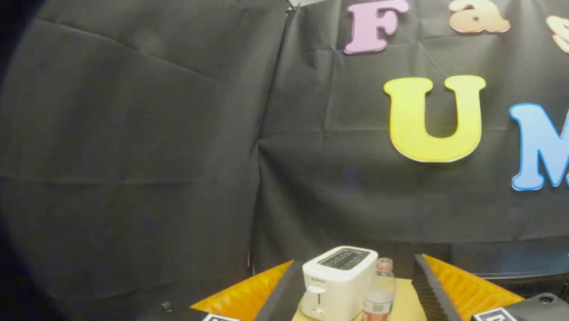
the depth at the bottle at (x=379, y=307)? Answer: 37.7 centimetres
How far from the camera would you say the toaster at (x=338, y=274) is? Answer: 44.6 centimetres
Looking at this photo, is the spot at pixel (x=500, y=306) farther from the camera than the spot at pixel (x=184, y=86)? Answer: no
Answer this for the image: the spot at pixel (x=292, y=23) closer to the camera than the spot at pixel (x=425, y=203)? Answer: no
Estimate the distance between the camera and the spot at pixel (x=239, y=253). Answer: 85.3 centimetres
